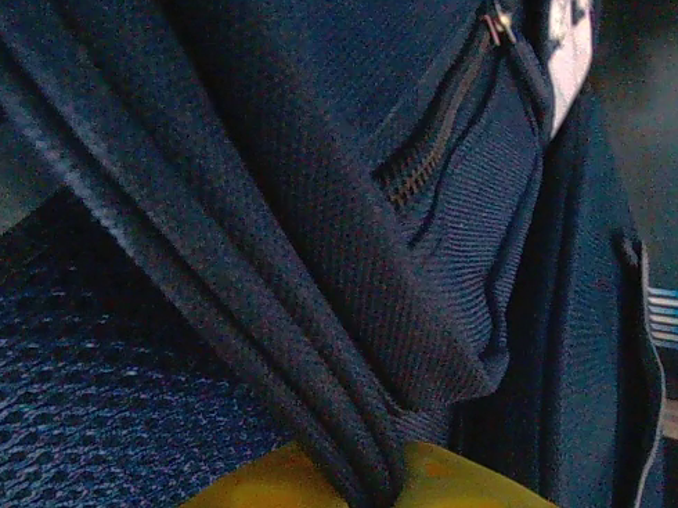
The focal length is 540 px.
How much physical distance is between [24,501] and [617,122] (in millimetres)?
507

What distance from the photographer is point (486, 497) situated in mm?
68

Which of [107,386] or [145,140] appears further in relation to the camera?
[107,386]

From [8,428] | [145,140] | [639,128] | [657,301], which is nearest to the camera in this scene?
[145,140]

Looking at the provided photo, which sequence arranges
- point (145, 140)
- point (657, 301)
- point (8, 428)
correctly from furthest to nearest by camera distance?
1. point (657, 301)
2. point (8, 428)
3. point (145, 140)

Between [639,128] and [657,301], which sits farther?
[657,301]

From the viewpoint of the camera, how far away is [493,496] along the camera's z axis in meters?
0.068

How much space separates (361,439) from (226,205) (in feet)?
0.121

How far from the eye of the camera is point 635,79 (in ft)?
1.415

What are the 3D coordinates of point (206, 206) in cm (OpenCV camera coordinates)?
(-1.6, -0.6, 6.6)

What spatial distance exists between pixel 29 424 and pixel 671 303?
0.679 meters

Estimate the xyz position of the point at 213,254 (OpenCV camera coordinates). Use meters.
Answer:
(-0.015, 0.000, 0.065)

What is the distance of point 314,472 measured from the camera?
7.6 centimetres

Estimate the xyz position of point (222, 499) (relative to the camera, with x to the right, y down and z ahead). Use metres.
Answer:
(-0.015, 0.032, 0.069)

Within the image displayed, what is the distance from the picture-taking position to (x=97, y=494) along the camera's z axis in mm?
104

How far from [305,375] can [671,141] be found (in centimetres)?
49.9

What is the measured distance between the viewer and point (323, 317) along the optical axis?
0.240 ft

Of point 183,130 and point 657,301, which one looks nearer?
point 183,130

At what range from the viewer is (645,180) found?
1.636ft

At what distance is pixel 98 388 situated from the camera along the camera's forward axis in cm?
9.9

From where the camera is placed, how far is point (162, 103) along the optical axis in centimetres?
6.2

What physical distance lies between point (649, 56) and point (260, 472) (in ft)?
1.510
